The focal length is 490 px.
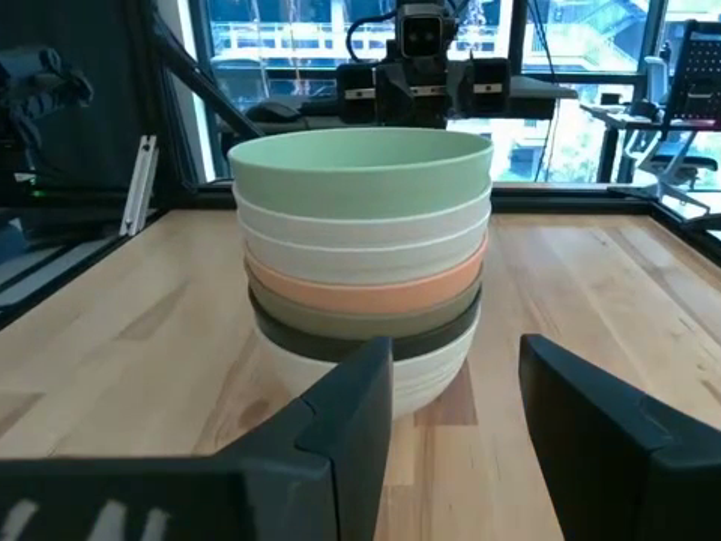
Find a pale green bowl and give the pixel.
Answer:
(362, 166)

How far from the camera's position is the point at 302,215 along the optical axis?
233 millimetres

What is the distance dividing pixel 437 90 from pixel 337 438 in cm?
50.4

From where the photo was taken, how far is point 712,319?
0.431 m

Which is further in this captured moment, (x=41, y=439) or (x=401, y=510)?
(x=41, y=439)

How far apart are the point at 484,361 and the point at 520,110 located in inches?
32.89

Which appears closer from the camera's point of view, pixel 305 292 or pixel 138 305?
pixel 305 292

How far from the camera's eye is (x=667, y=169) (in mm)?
3216

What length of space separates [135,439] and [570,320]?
364 mm

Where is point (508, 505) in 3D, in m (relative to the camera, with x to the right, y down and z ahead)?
(0.084, 0.133, 0.267)

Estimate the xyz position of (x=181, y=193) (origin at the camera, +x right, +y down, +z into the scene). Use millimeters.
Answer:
(-267, -117, 768)

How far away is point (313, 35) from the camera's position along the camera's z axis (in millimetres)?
3456

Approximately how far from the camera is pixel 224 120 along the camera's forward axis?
0.722m

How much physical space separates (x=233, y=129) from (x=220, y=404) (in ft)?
1.605

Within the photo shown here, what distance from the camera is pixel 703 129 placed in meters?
2.117

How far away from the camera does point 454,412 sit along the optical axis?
33.7 cm

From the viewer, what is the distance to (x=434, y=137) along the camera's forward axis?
0.334 m

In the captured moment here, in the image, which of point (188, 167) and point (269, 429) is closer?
point (269, 429)
